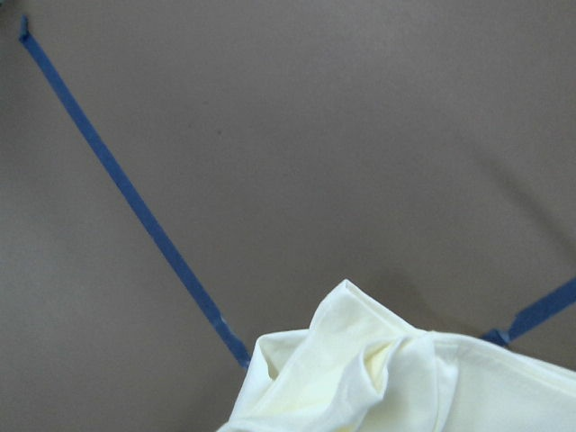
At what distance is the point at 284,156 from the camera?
0.805 ft

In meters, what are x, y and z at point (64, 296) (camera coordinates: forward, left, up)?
(0.294, 0.159, -0.058)

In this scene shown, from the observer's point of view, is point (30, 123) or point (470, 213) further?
point (30, 123)

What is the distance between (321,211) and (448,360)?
10.4 cm

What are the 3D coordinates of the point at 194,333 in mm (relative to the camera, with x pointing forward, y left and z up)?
(264, 60, -75)

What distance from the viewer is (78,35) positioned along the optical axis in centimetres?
28.9

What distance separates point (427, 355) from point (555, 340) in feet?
0.289

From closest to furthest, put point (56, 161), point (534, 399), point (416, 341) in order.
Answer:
point (416, 341) < point (534, 399) < point (56, 161)

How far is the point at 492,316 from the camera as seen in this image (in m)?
0.212

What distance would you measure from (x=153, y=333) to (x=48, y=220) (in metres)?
0.115

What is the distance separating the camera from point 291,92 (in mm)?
244

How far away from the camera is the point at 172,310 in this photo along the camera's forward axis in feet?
0.881

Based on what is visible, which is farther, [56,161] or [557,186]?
[56,161]

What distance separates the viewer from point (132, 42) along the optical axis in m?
0.276

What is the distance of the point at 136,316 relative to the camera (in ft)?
0.907

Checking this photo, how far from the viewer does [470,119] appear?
0.215 meters

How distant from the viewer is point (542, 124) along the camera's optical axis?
0.673 feet

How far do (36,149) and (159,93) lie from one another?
0.108 meters

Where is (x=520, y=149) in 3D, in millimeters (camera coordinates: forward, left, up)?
(208, -116, 32)

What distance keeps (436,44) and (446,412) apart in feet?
0.584

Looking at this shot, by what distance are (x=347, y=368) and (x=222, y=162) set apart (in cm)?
14.4

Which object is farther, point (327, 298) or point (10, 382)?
point (10, 382)

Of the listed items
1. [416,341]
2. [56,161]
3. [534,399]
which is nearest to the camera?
[416,341]
